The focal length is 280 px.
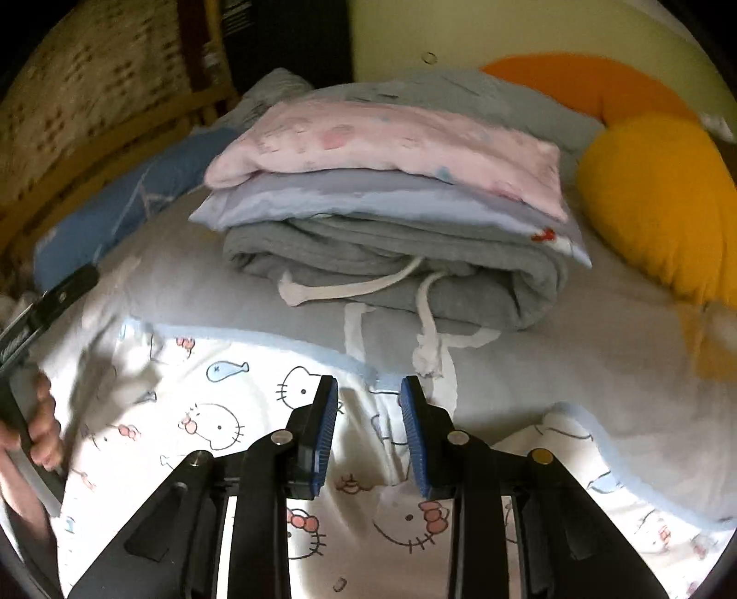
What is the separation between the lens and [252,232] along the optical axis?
219 mm

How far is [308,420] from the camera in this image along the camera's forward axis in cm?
8.8

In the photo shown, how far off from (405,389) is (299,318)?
0.124m

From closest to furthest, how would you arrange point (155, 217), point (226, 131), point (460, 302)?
point (460, 302), point (155, 217), point (226, 131)

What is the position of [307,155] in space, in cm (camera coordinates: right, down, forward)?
(-4.1, -10.3, 16.6)

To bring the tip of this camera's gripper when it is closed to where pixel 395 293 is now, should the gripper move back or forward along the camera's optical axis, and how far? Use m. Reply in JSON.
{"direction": "forward", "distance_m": 0.078}

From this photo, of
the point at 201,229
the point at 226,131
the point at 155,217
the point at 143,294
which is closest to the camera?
the point at 143,294

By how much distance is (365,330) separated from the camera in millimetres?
197

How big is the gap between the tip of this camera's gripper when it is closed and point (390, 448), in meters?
0.034

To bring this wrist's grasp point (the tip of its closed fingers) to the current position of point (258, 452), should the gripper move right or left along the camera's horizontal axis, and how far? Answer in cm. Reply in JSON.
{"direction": "left", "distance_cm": 3.2}

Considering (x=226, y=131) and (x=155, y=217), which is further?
(x=226, y=131)

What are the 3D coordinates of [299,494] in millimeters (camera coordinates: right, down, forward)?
(-19, 52, 66)

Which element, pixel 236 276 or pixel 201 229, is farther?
pixel 201 229

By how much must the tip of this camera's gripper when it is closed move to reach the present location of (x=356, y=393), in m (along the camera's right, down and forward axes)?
(-0.007, 0.007, 0.015)

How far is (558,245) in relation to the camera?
5.26 inches

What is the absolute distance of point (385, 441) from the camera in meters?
0.131

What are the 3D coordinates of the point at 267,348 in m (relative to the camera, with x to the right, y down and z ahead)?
(-0.072, 0.027, 0.192)

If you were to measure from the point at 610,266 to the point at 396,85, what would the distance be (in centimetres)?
51.0

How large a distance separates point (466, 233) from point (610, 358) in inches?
5.66

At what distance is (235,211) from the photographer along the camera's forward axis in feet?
0.690

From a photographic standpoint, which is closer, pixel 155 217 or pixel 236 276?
pixel 236 276

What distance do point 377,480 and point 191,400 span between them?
0.136 meters

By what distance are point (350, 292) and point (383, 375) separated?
0.074m

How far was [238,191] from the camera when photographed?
0.679 ft

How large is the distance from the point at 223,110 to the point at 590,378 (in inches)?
49.27

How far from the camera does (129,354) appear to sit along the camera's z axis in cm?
18.0

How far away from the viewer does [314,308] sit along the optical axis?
0.217 metres
